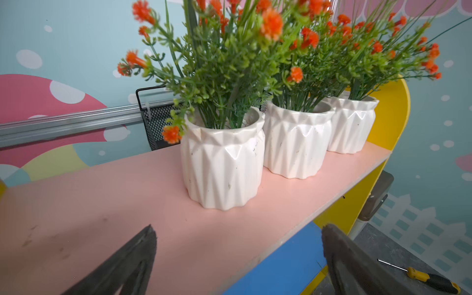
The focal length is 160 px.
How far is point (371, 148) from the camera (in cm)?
28.8
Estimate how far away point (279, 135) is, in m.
0.196
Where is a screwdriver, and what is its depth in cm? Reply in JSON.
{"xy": [428, 280], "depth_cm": 46.4}
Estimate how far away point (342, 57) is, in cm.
16.6
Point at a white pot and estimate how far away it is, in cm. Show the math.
Location: (297, 132)
Opposite edges: (295, 177), (299, 111)
Size in the image = sqrt((299 - 295)^2 + (177 - 111)^2) = 66 px
Actual size ≈ 7.9 cm
Distance from the camera = focal length * actual size / size in the image = 160 * 7.9 / 66 = 19.2 cm
